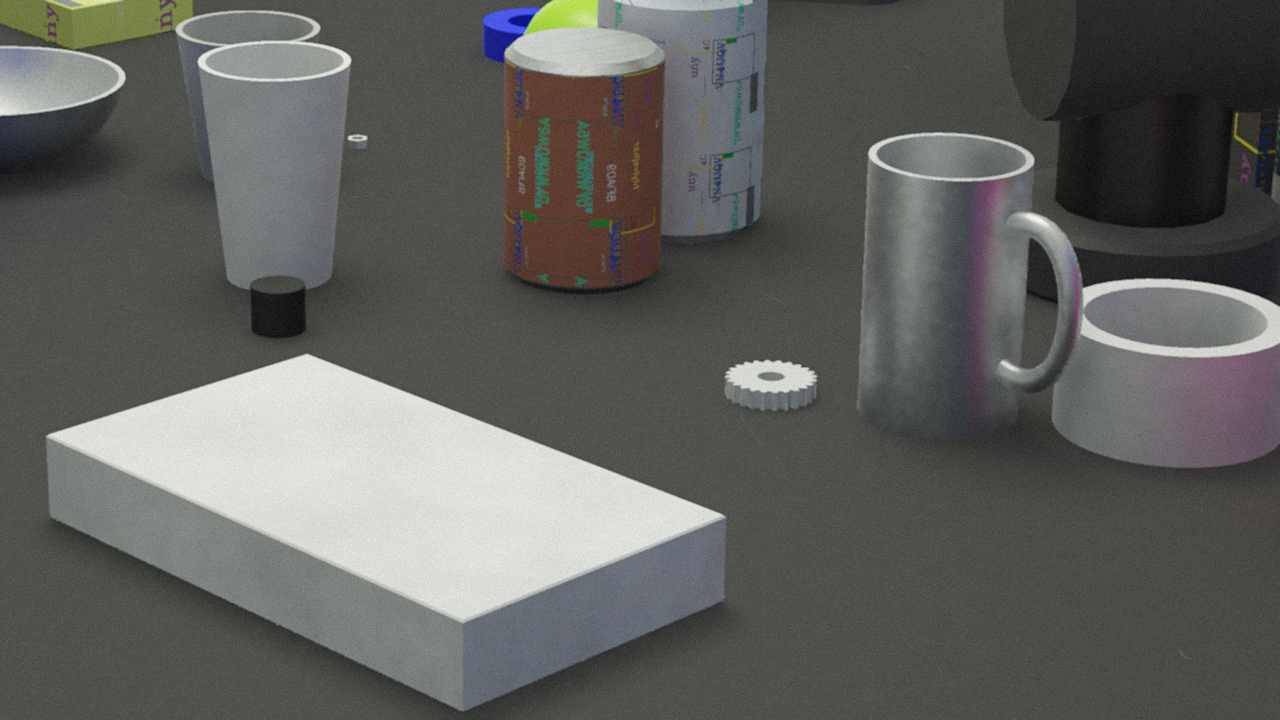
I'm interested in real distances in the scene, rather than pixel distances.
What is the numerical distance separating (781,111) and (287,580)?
28.13 inches

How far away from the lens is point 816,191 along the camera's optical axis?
1.666 meters

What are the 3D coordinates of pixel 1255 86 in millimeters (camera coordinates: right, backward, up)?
(281, -1488, 125)

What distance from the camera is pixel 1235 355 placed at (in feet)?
4.294

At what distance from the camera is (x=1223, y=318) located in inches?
54.36

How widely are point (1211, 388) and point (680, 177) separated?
0.344m

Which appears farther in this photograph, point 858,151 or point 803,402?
point 858,151

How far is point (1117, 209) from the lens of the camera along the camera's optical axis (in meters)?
1.506

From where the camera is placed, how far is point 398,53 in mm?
1905

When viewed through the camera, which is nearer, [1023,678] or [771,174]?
[1023,678]

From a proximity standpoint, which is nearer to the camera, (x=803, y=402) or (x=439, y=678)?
(x=439, y=678)

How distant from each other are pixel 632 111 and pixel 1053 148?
0.347m

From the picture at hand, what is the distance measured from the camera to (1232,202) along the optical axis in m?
1.544

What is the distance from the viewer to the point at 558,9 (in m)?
1.741

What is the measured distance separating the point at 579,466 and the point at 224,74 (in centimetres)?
34.1

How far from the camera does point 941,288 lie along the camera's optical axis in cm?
132.2

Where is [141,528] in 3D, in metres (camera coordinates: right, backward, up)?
(-0.186, -1.211, -0.063)
